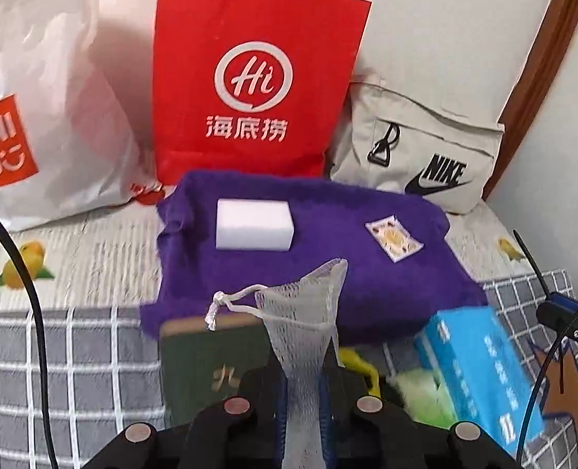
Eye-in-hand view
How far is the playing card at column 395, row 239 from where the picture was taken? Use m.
0.412 m
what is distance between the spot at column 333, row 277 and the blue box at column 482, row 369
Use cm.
20.1 cm
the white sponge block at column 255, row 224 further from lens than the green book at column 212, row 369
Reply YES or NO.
YES
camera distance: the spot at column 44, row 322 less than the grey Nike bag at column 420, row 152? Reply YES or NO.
YES
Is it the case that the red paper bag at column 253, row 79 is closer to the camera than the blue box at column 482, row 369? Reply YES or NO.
NO
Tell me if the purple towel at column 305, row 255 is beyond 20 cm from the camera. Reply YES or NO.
YES
